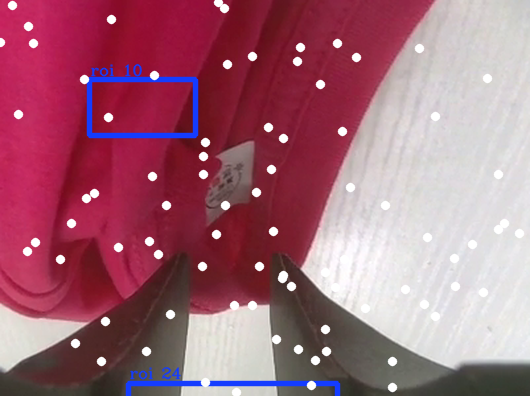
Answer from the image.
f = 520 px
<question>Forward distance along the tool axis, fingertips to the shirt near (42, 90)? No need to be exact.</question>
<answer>Looks like 2 cm.</answer>
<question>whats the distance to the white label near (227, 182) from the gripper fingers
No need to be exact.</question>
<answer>About 3 cm straight-line.</answer>
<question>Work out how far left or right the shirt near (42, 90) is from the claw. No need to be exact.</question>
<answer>Should be 4 cm to the left.</answer>
